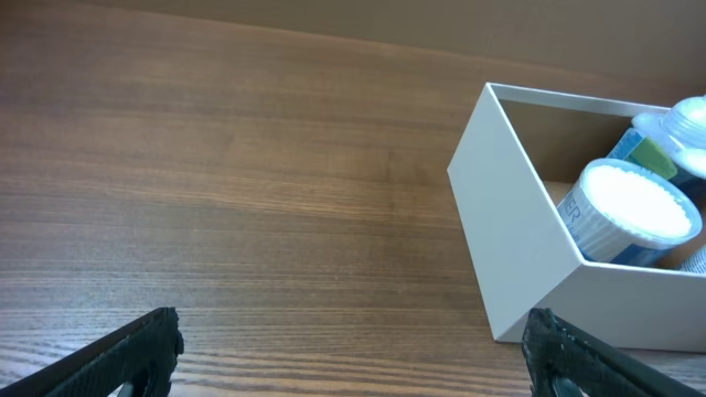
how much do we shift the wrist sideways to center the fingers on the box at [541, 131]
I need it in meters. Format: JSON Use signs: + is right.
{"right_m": 0.177}

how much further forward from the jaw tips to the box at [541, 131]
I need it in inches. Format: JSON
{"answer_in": 10.3}

